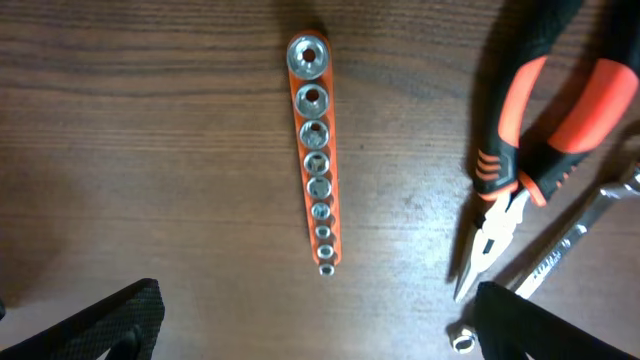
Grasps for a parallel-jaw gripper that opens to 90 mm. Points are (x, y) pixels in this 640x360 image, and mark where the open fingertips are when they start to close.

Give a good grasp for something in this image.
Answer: [[282, 180], [357, 175]]

